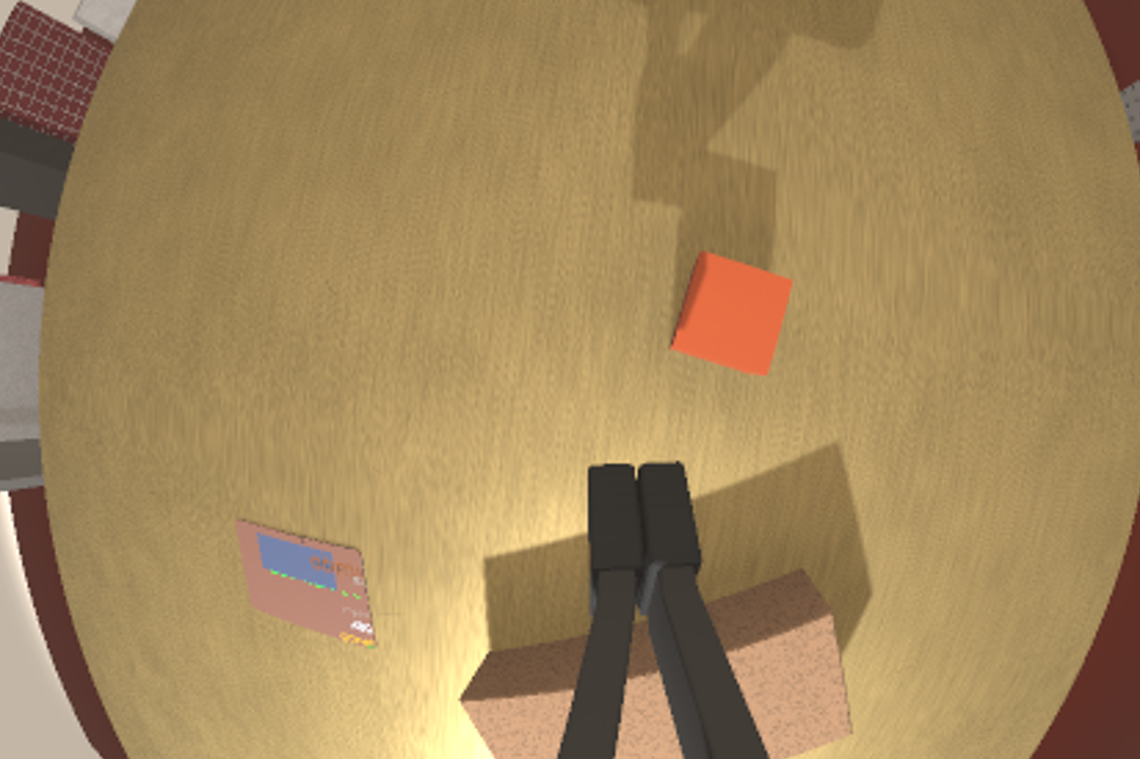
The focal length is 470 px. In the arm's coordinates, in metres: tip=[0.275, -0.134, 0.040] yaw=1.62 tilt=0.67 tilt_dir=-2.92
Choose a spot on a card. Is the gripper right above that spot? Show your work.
Card: at (307, 583)
Going straight down, the gripper lands at: (640, 443)
Gap right in the image: about -0.156 m
Gap up in the image: about -0.077 m
Image right, in the arm's axes = (cos(yaw), sin(yaw)) = (cos(1.62), sin(1.62)) = (-0.049, 0.999)
Image up, in the arm's axes = (-sin(yaw), cos(yaw)) = (-0.999, -0.049)
Move = gap right * image right + gap up * image up = -0.156 * (-0.049, 0.999) + (-0.077) * (-0.999, -0.049) = (0.085, -0.152) m
Goal = tip + move = (0.275, -0.134) + (0.085, -0.152) = (0.360, -0.286) m
Length of the move = sqrt(0.085^2 + (-0.152)^2) = 0.174 m
Lined up (within 0.02 m)? 0.174 >= 0.02, so no
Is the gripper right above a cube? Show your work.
Cube: at (732, 313)
Going straight down, the gripper lands at: (640, 443)
Gap right in the image: about 0.029 m
Gap up in the image: about 0.042 m
Image right, in the arm's axes = (cos(yaw), sin(yaw)) = (cos(1.62), sin(1.62)) = (-0.049, 0.999)
Image up, in the arm's axes = (-sin(yaw), cos(yaw)) = (-0.999, -0.049)
Move = gap right * image right + gap up * image up = 0.029 * (-0.049, 0.999) + 0.042 * (-0.999, -0.049) = (-0.043, 0.027) m
Goal = tip + move = (0.275, -0.134) + (-0.043, 0.027) = (0.232, -0.107) m
Length of the move = sqrt((-0.043)^2 + 0.027^2) = 0.051 m
Lined up (within 0.02 m)? 0.051 >= 0.02, so no
